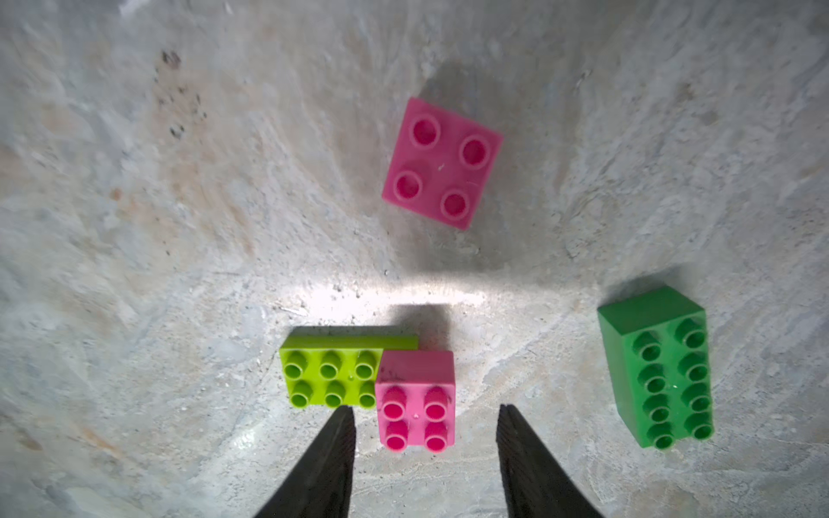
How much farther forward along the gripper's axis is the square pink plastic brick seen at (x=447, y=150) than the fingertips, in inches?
1.4
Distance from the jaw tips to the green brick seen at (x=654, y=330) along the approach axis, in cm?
3.0
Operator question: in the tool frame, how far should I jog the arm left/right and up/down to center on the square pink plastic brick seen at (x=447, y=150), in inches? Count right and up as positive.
[0.3, 2.9]
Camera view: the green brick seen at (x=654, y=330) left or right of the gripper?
right
